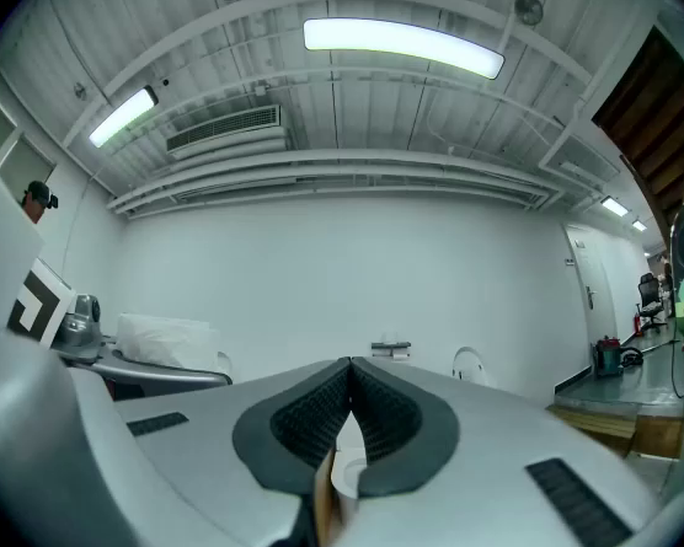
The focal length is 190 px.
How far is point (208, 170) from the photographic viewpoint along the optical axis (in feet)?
3.798

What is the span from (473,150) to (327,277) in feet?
6.126

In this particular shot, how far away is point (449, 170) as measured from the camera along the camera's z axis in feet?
4.413

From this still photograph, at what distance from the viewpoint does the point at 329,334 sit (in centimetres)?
132.1

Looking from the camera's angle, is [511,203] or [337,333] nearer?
[337,333]

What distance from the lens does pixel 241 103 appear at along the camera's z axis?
41.09 inches

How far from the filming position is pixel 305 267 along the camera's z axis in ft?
4.725

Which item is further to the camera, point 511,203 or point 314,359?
point 511,203

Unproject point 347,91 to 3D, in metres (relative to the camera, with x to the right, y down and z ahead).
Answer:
(0.024, -1.353, 1.026)

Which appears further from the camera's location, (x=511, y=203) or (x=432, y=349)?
(x=511, y=203)

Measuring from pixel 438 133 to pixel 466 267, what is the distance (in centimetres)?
126.6

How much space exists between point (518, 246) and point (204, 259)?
3.188 m

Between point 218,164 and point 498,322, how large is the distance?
2.729m

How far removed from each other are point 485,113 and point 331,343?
229.6 cm

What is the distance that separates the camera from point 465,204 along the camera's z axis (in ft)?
5.418

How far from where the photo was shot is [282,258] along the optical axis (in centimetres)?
145.4

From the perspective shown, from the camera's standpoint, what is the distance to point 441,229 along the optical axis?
1563 millimetres

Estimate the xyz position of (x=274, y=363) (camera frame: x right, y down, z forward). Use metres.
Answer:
(-0.492, 0.659, 1.263)

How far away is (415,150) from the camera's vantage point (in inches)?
59.00

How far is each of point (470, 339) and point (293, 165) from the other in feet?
6.679

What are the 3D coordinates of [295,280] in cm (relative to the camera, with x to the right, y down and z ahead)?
(-35.5, 5.8, 141.2)
